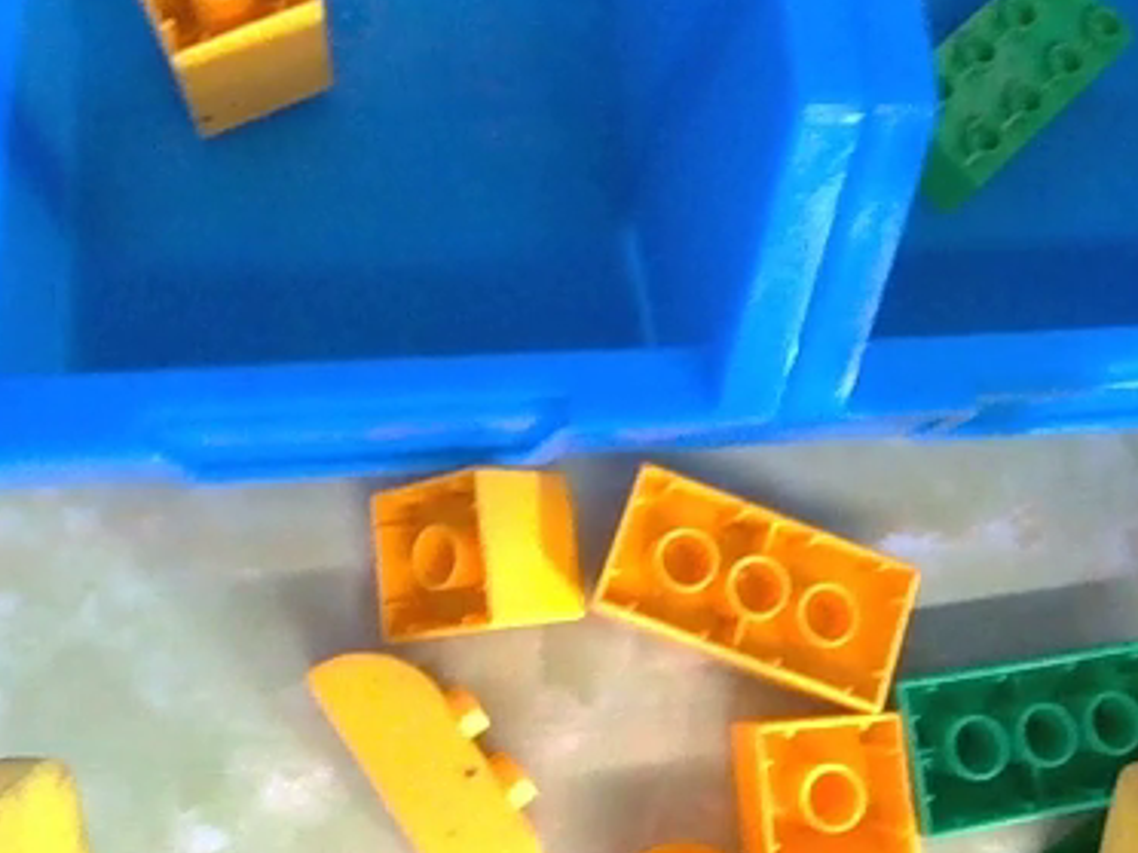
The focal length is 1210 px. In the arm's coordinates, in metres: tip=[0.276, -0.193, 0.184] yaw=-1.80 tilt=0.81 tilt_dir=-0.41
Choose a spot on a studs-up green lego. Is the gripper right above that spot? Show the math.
Studs-up green lego: pixel (1044, 38)
Spot straight below the gripper: (459, 733)
Offset right in the picture ≈ 0.136 m
Offset up in the picture ≈ 0.164 m
Picture right, in the arm's axes = (cos(yaw), sin(yaw)) = (cos(-1.80), sin(-1.80)) = (-0.227, -0.974)
Picture up, in the arm's axes = (-sin(yaw), cos(yaw)) = (0.974, -0.227)
Move = offset right * picture right + offset up * picture up = 0.136 * (-0.227, -0.974) + 0.164 * (0.974, -0.227) = (0.129, -0.170) m
New position = tip + move = (0.276, -0.193) + (0.129, -0.170) = (0.405, -0.363) m
Distance to move = sqrt(0.129^2 + (-0.170)^2) = 0.213 m
Lined up (within 0.02 m)? 0.213 >= 0.02, so no
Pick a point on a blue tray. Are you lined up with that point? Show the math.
Blue tray: pixel (533, 243)
Spot straight below the gripper: (459, 733)
Offset right in the picture ≈ 0.015 m
Offset up in the picture ≈ 0.109 m
Picture right, in the arm's axes = (cos(yaw), sin(yaw)) = (cos(-1.80), sin(-1.80)) = (-0.227, -0.974)
Picture up, in the arm's axes = (-sin(yaw), cos(yaw)) = (0.974, -0.227)
Move = offset right * picture right + offset up * picture up = 0.015 * (-0.227, -0.974) + 0.109 * (0.974, -0.227) = (0.103, -0.039) m
New position = tip + move = (0.276, -0.193) + (0.103, -0.039) = (0.379, -0.232) m
Distance to move = sqrt(0.103^2 + (-0.039)^2) = 0.110 m
Lined up (within 0.02 m)? 0.110 >= 0.02, so no
